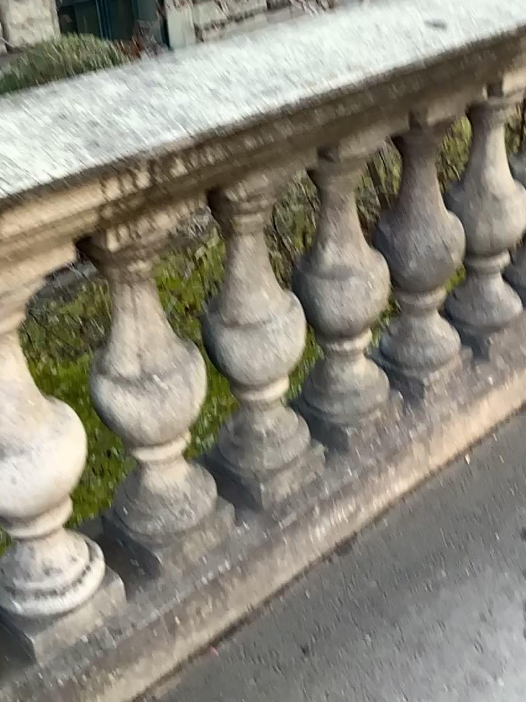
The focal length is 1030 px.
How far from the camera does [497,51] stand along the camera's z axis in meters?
1.98

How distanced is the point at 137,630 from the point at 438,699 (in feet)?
1.81

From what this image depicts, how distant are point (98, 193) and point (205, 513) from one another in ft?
2.58

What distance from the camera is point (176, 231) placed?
1.66 m

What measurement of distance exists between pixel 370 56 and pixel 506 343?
40.2 inches

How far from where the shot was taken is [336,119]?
170 cm

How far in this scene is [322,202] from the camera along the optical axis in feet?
6.44

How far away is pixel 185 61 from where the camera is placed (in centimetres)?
173

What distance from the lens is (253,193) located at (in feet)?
5.81

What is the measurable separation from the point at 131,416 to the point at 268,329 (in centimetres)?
32

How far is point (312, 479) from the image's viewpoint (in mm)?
2125

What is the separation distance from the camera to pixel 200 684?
6.40ft

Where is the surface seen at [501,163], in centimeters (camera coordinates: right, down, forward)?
(56, -44, 236)

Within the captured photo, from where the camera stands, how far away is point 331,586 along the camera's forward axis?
2141 millimetres

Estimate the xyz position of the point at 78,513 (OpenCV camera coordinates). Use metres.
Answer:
(-0.31, 0.27, 1.77)

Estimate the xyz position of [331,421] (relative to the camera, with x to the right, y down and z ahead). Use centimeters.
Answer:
(14, 15, 217)
